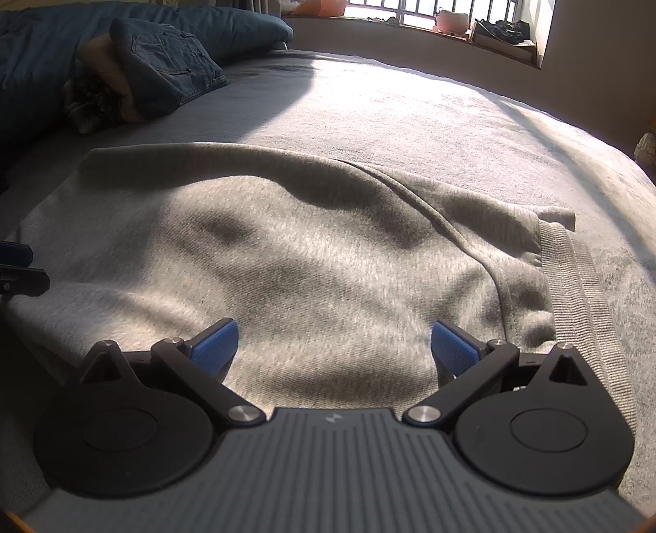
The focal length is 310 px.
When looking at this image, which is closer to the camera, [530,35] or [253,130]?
[253,130]

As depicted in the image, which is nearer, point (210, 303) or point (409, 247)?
point (210, 303)

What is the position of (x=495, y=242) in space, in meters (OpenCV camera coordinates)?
(0.108, -0.008, 0.187)

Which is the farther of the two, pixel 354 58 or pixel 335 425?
pixel 354 58

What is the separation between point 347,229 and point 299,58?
84.6cm

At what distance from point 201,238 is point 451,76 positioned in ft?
5.224

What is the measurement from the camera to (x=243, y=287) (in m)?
0.169

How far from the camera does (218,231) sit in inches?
7.45

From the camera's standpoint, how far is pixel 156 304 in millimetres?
149

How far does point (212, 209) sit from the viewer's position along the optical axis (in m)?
0.198

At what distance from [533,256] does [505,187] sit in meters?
0.172

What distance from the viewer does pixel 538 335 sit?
135 mm

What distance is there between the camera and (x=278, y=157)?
8.84 inches

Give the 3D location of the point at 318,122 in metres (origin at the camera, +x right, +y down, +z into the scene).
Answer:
(-0.021, -0.176, 0.382)

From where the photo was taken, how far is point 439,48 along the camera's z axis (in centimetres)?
123.9

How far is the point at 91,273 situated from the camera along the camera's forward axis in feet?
0.523

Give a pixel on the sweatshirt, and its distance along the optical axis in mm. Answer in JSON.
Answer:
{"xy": [308, 254], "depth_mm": 181}

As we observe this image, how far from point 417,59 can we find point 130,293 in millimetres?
1649
